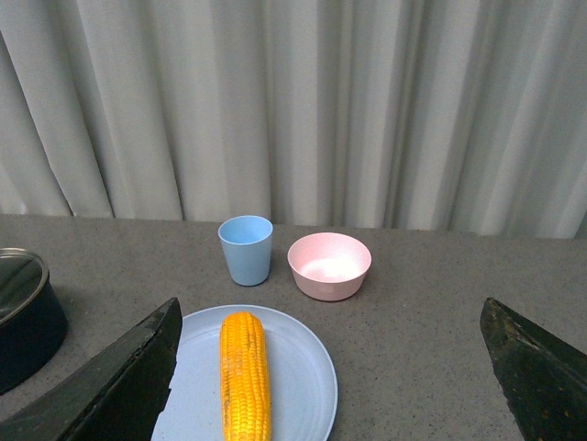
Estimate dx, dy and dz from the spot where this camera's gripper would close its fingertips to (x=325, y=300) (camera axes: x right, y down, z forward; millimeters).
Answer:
(35, 82, 406)

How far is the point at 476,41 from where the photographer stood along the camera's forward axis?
1.719 feet

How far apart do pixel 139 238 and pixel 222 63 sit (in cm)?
33.2

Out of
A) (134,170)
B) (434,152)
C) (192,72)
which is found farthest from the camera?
(134,170)

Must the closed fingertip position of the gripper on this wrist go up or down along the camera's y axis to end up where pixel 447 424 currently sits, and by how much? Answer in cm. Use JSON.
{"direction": "down", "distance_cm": 17.2}

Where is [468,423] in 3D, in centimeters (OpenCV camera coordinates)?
(17.1, 19.4, 35.4)

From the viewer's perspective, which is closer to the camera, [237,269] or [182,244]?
[237,269]

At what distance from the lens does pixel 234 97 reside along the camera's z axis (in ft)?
1.894

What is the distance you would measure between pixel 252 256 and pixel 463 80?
410 mm

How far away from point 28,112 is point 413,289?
69.3 centimetres

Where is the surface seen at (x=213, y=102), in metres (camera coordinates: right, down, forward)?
(-0.129, -0.196, 0.584)

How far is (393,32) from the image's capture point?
52.2 centimetres

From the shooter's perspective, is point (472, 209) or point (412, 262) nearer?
point (412, 262)

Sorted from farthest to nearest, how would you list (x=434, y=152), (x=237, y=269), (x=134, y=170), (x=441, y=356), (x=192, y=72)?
(x=134, y=170)
(x=434, y=152)
(x=192, y=72)
(x=237, y=269)
(x=441, y=356)

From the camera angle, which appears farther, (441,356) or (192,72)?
(192,72)

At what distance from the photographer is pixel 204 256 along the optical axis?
0.599m

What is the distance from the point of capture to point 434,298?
19.99 inches

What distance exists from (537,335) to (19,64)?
2.372ft

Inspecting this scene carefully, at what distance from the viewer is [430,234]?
0.655m

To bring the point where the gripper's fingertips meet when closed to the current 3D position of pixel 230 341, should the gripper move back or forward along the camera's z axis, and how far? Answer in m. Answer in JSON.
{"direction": "forward", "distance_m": 0.278}

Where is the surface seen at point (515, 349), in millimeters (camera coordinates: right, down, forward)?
(52, 29, 85)

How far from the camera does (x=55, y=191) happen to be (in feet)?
2.313

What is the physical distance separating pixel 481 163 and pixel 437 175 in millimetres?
85

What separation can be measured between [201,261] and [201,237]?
0.073 meters

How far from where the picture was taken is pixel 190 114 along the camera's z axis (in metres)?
0.609

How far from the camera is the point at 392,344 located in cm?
44.0

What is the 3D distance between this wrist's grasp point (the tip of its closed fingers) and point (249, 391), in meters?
0.268
